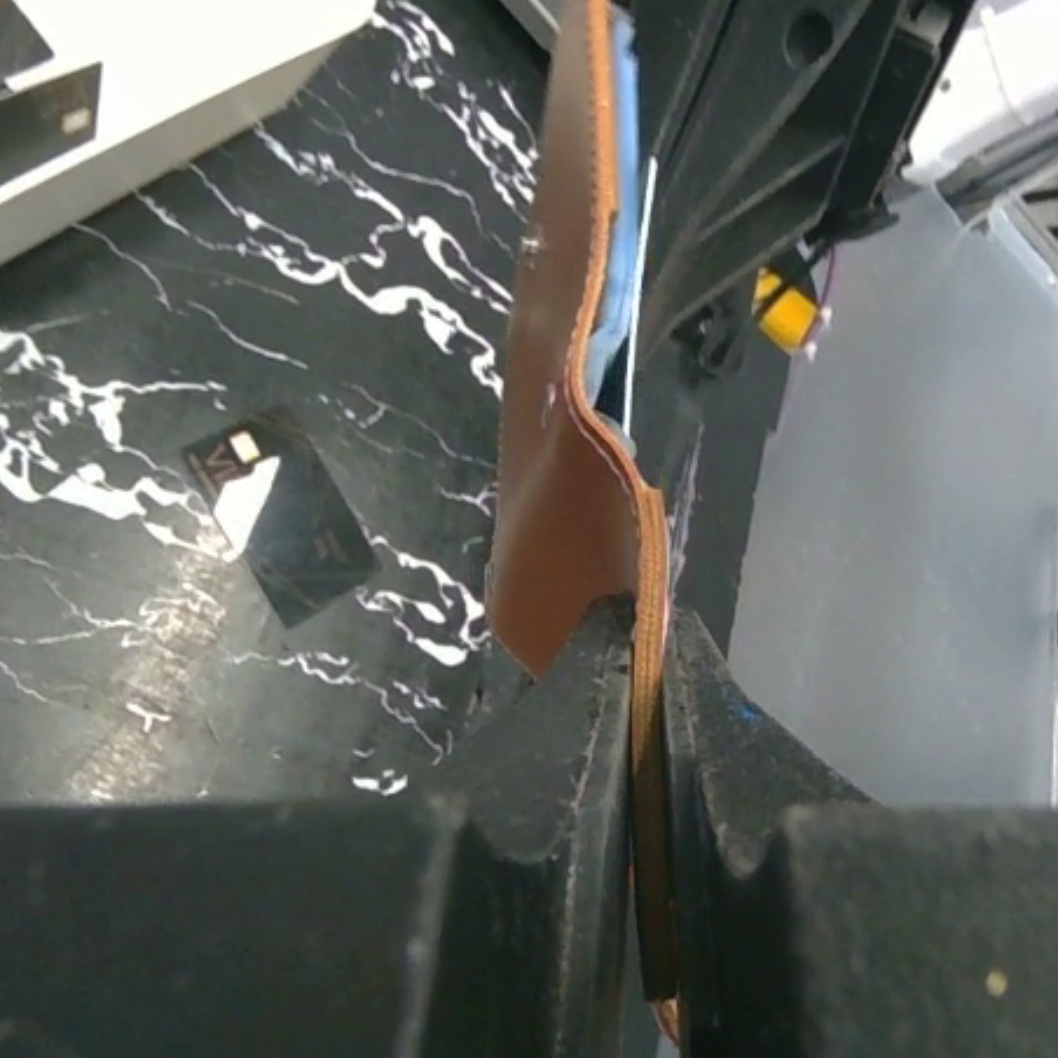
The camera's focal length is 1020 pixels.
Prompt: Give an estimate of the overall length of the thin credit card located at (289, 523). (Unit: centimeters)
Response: 8.4 centimeters

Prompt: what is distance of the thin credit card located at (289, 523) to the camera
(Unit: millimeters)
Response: 426 millimeters

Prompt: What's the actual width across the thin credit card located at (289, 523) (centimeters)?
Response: 5.2 centimeters

